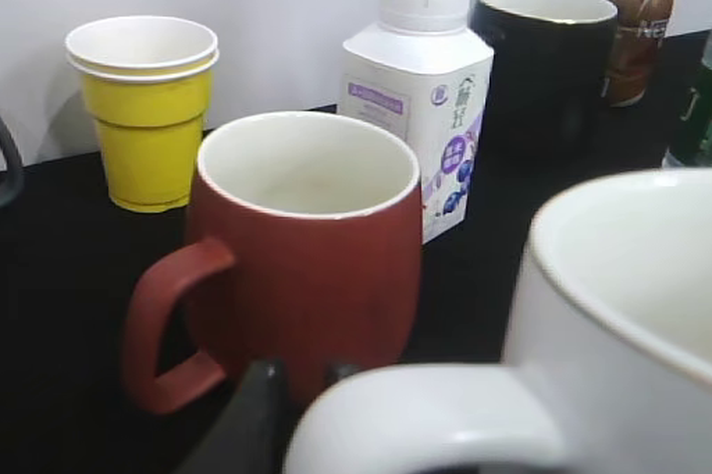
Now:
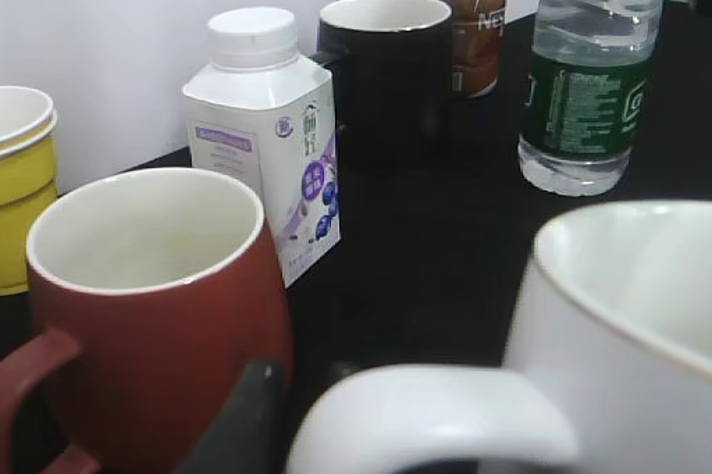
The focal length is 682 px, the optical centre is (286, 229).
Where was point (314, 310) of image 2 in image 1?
[433, 280]
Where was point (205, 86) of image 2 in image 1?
[366, 44]
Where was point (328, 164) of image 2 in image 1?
[471, 142]
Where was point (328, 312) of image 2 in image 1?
[446, 284]
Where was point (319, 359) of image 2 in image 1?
[433, 326]
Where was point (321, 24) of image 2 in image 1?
[479, 5]
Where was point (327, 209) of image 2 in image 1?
[459, 186]
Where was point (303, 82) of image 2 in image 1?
[466, 54]
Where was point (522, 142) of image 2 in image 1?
[668, 156]
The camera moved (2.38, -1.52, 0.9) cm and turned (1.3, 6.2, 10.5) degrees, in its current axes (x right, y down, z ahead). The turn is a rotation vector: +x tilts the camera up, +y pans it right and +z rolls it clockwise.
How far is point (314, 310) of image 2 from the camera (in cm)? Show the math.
In image 1: (433, 280)
Lens distortion: small
With the camera's turn undone = (433, 280) rotated by (-1.3, -6.2, -10.5) degrees = (366, 274)
Disparity in x = 366 − 314 = 52 px
Pixels from centre = 366 − 286 = 80 px
Depth = (focal length × move right − pixels from centre × move ahead) ÷ disparity = (682 × 2.38 − 80 × 0.9) ÷ 52 = (1623.16 − 72) ÷ 52 = 1551.16 ÷ 52 = 29.8 cm
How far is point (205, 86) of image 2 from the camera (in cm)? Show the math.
In image 1: (366, 44)
Lens distortion: small
With the camera's turn undone = (366, 44) rotated by (-1.3, -6.2, -10.5) degrees = (259, 57)
Disparity in x = 259 − 205 = 54 px
Pixels from centre = 259 − 286 = -27 px
Depth = (focal length × move right − pixels from centre × move ahead) ÷ disparity = (682 × 2.38 − (-27) × 0.9) ÷ 54 = (1623.16 − (-24.3)) ÷ 54 = 1647.46 ÷ 54 = 30.5 cm
